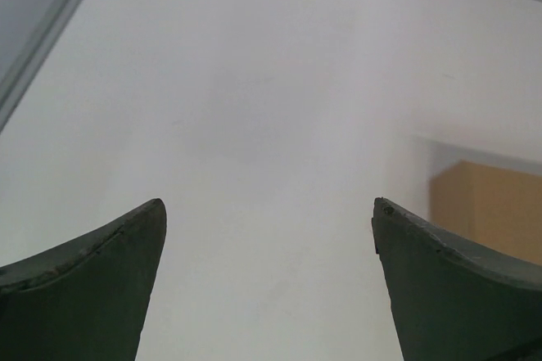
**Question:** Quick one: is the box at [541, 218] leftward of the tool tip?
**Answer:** no

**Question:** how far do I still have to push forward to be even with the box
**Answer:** About 7.8 cm.

